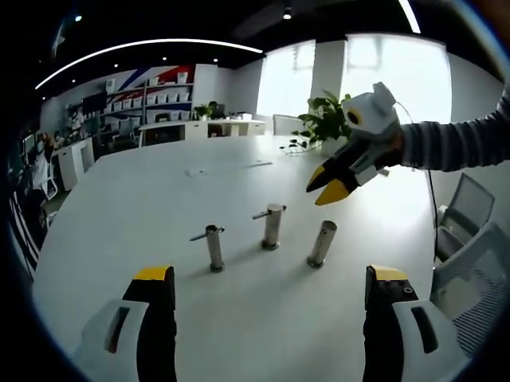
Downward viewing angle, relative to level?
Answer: approximately 26 deg
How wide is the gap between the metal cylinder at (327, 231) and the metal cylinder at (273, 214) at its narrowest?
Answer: approximately 4.3 cm
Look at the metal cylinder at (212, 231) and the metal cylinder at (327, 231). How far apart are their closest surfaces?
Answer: approximately 10.9 cm
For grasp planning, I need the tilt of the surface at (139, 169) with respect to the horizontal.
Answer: approximately 0 deg
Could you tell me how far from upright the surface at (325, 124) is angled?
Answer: approximately 24 deg
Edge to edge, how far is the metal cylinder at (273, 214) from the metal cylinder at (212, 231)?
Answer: approximately 5.9 cm
